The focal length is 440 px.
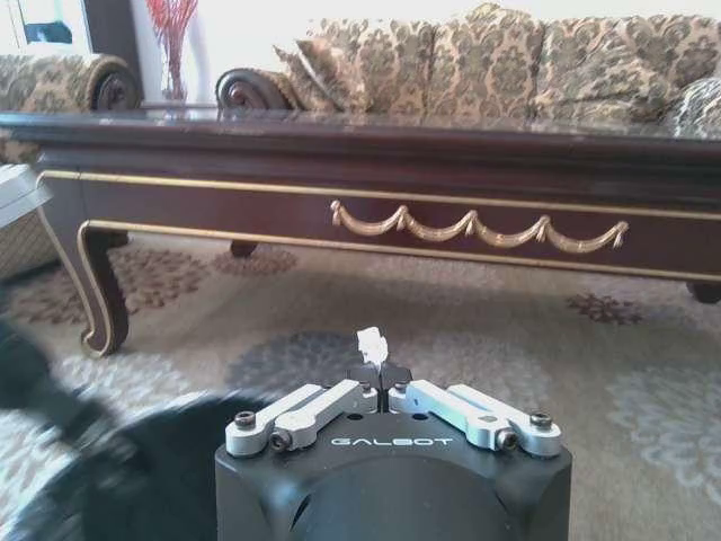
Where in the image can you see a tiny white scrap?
[372,342]

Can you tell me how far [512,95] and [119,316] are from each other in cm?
199.3

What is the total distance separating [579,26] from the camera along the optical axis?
202.7 centimetres

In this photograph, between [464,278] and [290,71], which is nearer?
[464,278]

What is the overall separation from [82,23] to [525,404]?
2.889 metres

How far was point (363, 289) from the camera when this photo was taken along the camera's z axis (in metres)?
1.364

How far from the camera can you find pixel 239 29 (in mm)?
2614

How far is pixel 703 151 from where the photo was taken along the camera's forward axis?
565 mm

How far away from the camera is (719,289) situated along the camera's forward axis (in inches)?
51.34

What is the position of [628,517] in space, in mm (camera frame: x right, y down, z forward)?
(388, 348, 621)

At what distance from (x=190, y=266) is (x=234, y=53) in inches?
69.52

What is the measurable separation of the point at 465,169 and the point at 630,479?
0.548 meters

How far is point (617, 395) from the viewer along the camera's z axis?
2.903 ft

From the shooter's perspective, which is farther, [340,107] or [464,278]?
[340,107]

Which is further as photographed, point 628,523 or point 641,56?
point 641,56

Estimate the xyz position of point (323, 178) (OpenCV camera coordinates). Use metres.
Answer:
(-0.051, -0.154, 0.716)

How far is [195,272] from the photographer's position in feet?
4.751

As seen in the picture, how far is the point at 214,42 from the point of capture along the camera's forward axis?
2.668 m
